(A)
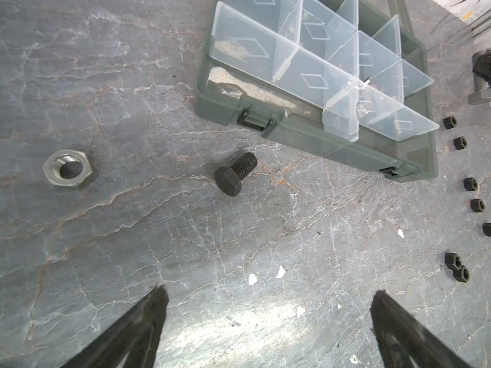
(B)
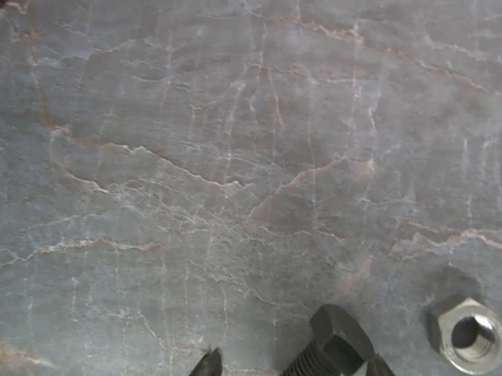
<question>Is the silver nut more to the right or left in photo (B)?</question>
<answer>right</answer>
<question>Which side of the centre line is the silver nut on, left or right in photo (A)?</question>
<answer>left</answer>
